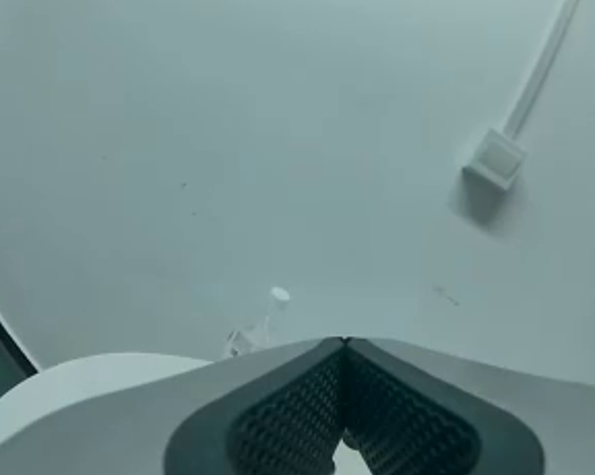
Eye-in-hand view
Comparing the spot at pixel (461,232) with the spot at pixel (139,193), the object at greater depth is the spot at pixel (139,193).
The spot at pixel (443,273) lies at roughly five hundred fifty-four millimetres from the camera.
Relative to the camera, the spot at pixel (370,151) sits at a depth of five hundred fifty-two millimetres.
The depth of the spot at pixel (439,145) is five hundred sixteen millimetres.
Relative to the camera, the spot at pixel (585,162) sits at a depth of four hundred forty-one millimetres.
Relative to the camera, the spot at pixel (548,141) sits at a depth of four hundred fifty-seven millimetres.
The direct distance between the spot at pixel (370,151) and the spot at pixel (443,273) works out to two hundred seventy-two millimetres.
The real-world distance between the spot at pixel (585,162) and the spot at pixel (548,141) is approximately ninety-five millimetres.
